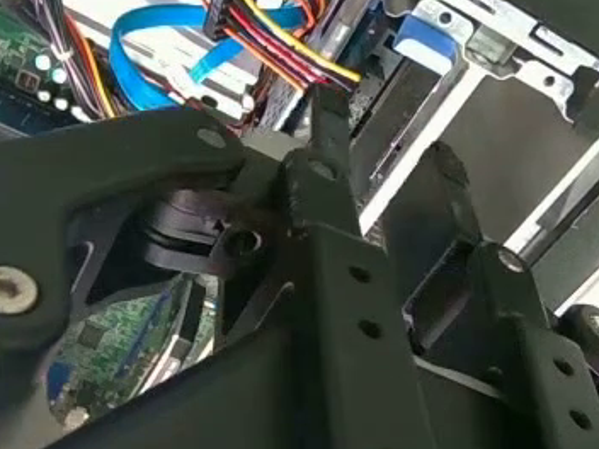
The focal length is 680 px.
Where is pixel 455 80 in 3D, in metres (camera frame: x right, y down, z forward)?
(0.046, -0.042, 0.195)

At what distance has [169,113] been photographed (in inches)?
4.57

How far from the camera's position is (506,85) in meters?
0.309

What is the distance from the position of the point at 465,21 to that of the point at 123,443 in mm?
147

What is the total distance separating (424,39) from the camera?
0.178 metres

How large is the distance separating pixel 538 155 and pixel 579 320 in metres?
0.126

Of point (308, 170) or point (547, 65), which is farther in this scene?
point (547, 65)

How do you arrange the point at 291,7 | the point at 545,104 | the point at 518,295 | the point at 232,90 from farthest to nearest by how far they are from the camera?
the point at 232,90, the point at 545,104, the point at 291,7, the point at 518,295

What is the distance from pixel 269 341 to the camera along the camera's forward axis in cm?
8.6

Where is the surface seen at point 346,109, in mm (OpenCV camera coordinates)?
(11, -26, 151)

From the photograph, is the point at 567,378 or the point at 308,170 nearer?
the point at 567,378

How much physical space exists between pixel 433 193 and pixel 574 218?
7.4 centimetres

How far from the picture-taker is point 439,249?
130 mm

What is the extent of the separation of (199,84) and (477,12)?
16.3 centimetres

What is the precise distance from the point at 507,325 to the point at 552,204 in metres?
0.107

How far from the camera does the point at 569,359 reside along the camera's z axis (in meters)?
0.099

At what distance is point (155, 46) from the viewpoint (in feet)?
1.056

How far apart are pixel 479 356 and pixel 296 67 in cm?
10.9

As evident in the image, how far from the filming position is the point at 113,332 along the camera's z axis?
0.454 metres

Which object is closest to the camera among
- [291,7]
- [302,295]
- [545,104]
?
[302,295]

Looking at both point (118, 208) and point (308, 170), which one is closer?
point (118, 208)

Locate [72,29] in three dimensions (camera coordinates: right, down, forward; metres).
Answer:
(-0.094, -0.081, 0.281)

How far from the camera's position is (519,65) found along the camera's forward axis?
0.184 meters
